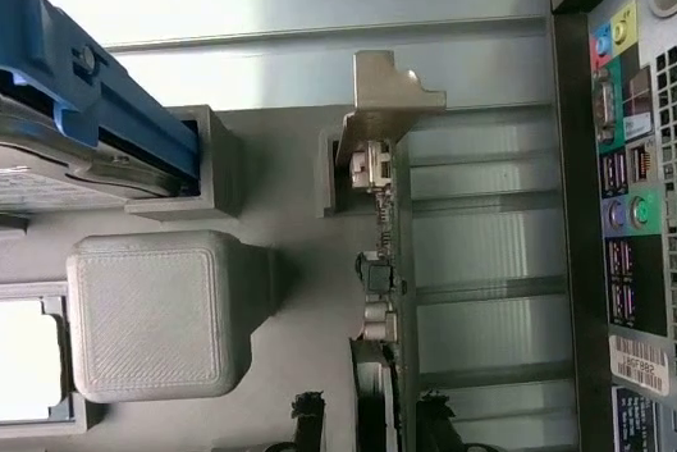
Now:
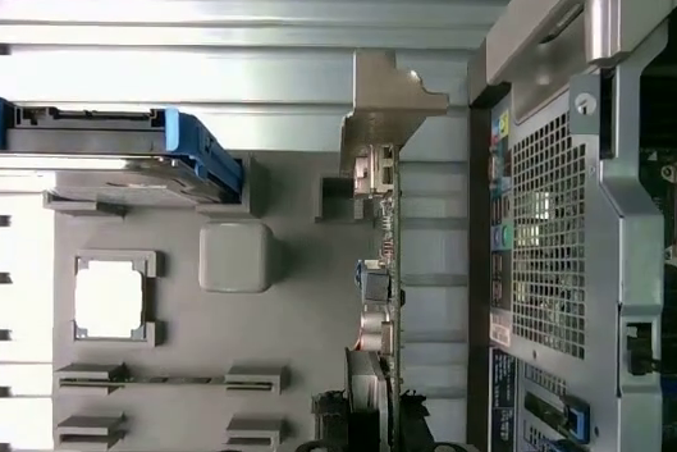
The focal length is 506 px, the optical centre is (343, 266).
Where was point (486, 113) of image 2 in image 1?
[580, 21]
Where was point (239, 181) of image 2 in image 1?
[194, 157]
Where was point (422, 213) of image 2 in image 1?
[483, 187]
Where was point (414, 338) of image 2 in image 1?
[482, 377]
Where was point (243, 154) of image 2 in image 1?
[198, 111]
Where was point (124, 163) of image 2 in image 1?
out of view
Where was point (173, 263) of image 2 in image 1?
hidden
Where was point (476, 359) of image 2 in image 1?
[591, 404]
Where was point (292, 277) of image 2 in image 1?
[294, 302]
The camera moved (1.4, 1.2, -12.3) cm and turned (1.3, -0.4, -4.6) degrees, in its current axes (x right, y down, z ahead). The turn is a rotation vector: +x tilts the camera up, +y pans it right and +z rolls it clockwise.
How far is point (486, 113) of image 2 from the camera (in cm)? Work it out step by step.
In image 1: (580, 21)
Lens distortion: small
With the camera's turn undone = (580, 21) rotated by (-1.3, 0.4, 4.6) degrees = (600, 54)
Parallax in x = 600 − 486 = 114 px
Pixels from centre = 600 − 343 = 257 px
Depth = (focal length × move right − pixels from centre × move ahead) ÷ parallax = (506 × 1.4 − 257 × (-12.3)) ÷ 114 = (708.4 − (-3161.1)) ÷ 114 = 3869.5 ÷ 114 = 33.9 cm
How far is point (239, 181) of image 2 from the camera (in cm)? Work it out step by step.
In image 1: (194, 157)
Lens distortion: small
With the camera's turn undone = (194, 157) rotated by (-1.3, 0.4, 4.6) degrees = (207, 158)
Parallax in x = 207 − 239 = -32 px
Pixels from centre = 207 − 343 = -136 px
Depth = (focal length × move right − pixels from centre × move ahead) ÷ parallax = (506 × 1.4 − (-136) × (-12.3)) ÷ (-32) = (708.4 − 1672.8) ÷ (-32) = -964.4 ÷ (-32) = 30.1 cm
